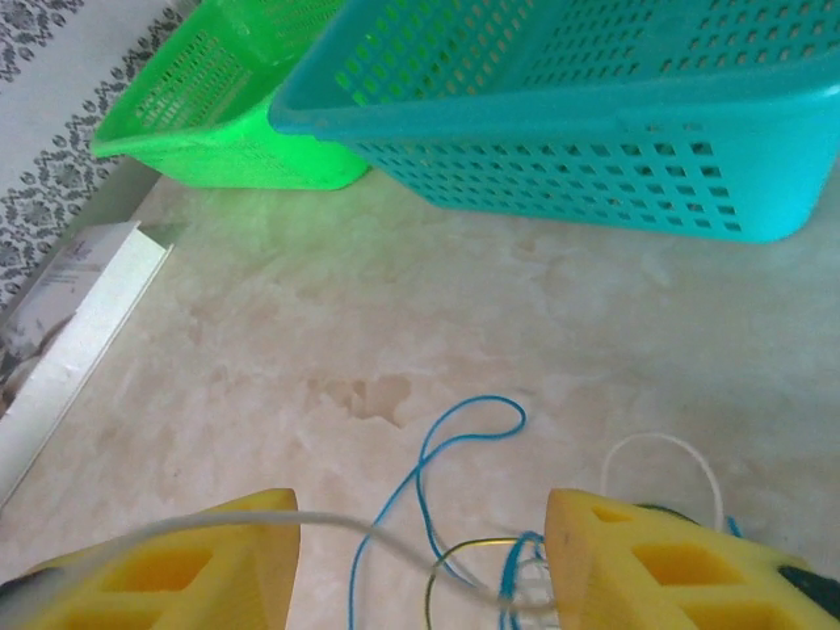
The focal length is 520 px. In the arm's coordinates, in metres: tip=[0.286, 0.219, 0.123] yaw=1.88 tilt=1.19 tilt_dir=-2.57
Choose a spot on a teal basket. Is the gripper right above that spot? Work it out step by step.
Teal basket: at (680, 117)
Going straight down, the gripper lands at: (602, 605)
Gap right in the picture ≈ 0.068 m
Gap up in the picture ≈ 0.085 m
Picture right, in the arm's axes = (cos(yaw), sin(yaw)) = (cos(1.88), sin(1.88)) = (-0.304, 0.953)
Picture up, in the arm's axes = (-sin(yaw), cos(yaw)) = (-0.953, -0.304)
Move = gap right · picture right + gap up · picture up = 0.068 · (-0.304, 0.953) + 0.085 · (-0.953, -0.304) = (-0.102, 0.039) m
New position = tip + move = (0.286, 0.219) + (-0.102, 0.039) = (0.184, 0.258) m
Length of the move = √((-0.102)² + 0.039²) = 0.109 m
Lined up (within 0.02 m)? 0.109 ≥ 0.02, so no
